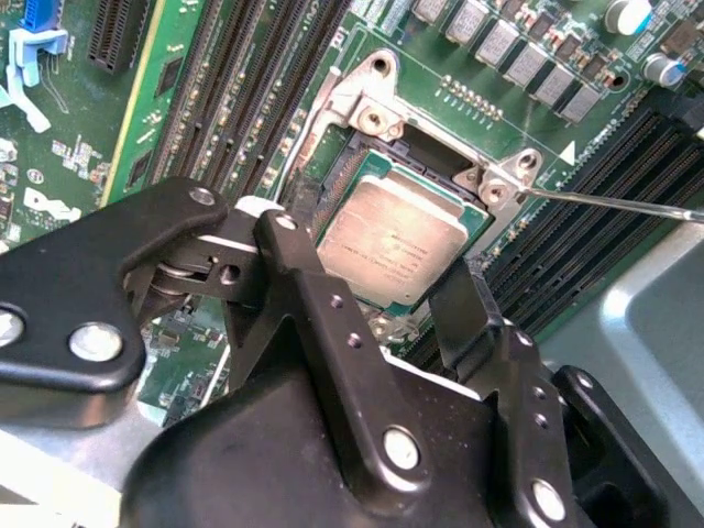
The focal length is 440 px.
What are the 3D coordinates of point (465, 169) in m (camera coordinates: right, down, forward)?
(0.037, -0.029, 0.140)

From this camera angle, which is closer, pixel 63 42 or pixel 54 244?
pixel 54 244

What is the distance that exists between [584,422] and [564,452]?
0.099ft

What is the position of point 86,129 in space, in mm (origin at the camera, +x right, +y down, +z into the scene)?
(-84, -42, 136)

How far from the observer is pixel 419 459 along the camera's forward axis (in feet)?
0.204

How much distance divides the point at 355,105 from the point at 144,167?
67 millimetres

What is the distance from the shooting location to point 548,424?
3.43 inches

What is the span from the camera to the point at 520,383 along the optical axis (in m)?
0.097

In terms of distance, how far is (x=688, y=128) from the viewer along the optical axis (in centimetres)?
11.6

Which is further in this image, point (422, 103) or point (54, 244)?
point (422, 103)

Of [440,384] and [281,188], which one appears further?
[281,188]

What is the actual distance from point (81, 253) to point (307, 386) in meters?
0.043

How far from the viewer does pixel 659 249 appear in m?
0.159

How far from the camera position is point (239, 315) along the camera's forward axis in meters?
0.114

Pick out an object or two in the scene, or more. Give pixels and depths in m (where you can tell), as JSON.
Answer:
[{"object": "thin metal lever rod", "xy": [620, 207]}, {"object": "cpu", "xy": [385, 234], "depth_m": 0.146}]

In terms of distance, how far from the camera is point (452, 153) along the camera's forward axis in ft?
0.450

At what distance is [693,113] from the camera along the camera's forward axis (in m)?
0.114

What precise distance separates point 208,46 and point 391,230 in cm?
7.7
